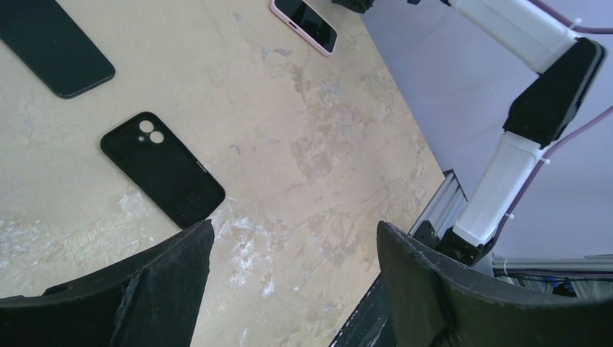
- pixel (29,97) depth (from camera): 33 centimeters.
- direct distance pixel (441,152)–pixel (382,99): 24 centimeters.
- pixel (410,227) → pixel (387,191) length: 10 centimeters.
- nearest to cam (pixel (441,152)|pixel (152,142)): Pixel (152,142).
- pixel (382,99) camera range: 72 centimeters.
- pixel (238,157) depth value: 46 centimeters.
